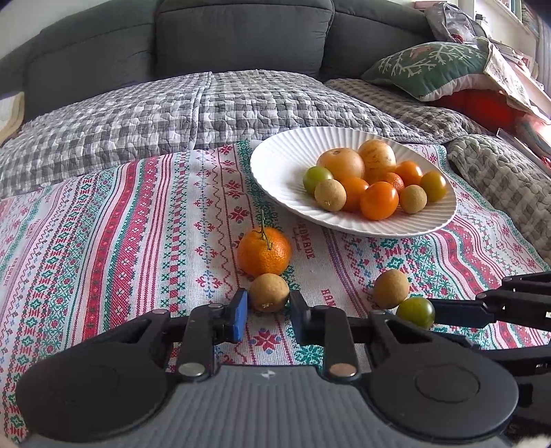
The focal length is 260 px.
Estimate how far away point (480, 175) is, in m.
0.29
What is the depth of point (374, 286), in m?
0.17
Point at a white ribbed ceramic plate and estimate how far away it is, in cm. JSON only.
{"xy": [280, 161], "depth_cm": 26.3}
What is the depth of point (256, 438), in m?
0.04
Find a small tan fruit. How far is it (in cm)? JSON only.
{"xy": [268, 289], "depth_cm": 15.6}
